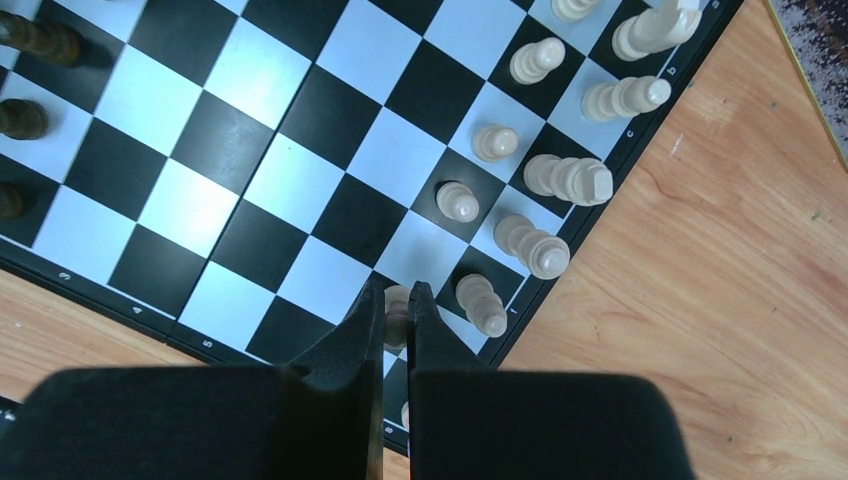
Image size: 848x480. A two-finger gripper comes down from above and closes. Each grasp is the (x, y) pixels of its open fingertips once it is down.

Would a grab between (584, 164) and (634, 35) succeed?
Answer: No

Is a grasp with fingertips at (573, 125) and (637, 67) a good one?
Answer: Yes

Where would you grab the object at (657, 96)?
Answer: [[561, 78], [655, 119]]

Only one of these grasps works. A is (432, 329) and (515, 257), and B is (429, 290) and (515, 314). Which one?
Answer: B

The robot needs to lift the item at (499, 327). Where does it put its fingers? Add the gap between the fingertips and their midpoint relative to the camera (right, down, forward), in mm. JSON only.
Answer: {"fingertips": [[443, 282], [507, 307]], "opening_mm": 31, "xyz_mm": [24, 25, 187]}

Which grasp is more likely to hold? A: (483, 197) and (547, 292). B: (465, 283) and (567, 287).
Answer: A

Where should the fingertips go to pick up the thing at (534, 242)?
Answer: [[470, 231], [576, 246]]

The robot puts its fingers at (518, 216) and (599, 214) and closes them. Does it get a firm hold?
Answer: No

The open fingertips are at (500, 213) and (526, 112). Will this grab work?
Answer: No

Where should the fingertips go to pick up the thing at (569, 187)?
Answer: [[546, 224], [575, 125]]

